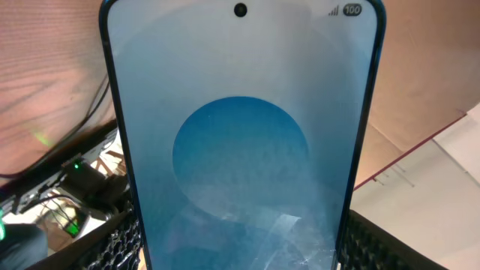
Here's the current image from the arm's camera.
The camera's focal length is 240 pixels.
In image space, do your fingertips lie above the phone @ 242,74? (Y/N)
N
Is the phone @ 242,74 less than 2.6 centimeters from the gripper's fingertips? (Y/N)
N
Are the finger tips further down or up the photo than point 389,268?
up
